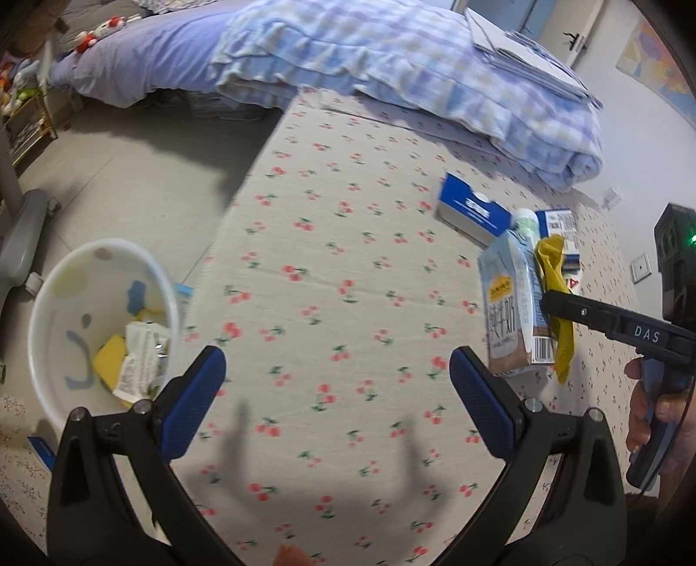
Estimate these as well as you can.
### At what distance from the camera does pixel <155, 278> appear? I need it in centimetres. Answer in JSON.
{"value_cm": 18.1}

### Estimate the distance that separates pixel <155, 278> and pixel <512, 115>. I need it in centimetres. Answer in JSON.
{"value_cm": 45.5}

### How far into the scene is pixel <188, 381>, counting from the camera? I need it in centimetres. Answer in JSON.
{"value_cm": 7.7}

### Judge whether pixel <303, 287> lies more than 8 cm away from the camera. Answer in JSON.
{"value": true}

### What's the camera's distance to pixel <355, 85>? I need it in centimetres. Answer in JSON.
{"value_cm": 30.6}

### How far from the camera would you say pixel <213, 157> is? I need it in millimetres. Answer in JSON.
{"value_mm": 653}

